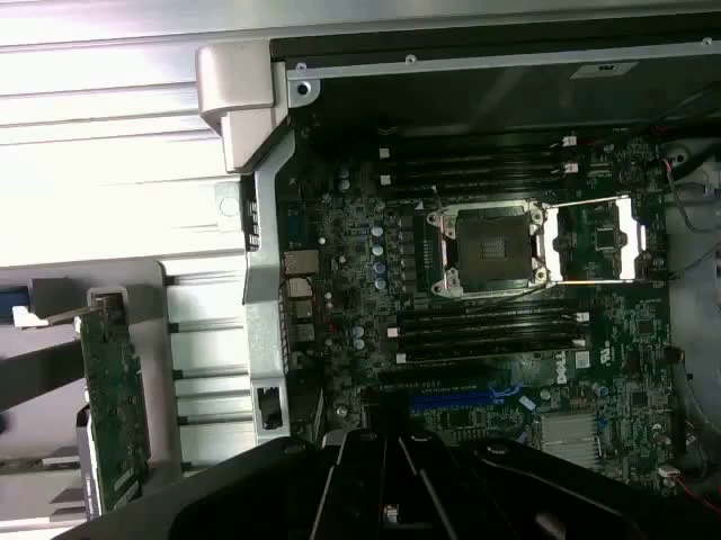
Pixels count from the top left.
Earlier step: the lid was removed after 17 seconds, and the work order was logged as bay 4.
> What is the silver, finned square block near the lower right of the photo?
It is a heatsink.
> Compute the depth of the CPU socket at pixel (488, 249) in camera coordinates.
35.1 centimetres
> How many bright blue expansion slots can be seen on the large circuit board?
There is one bright blue expansion slot.
> I'm wondering how far the CPU socket at pixel (488, 249) is from the green card at pixel (113, 395).
29.7 centimetres
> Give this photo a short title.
Looking down into an open Dell computer
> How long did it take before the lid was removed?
17 seconds
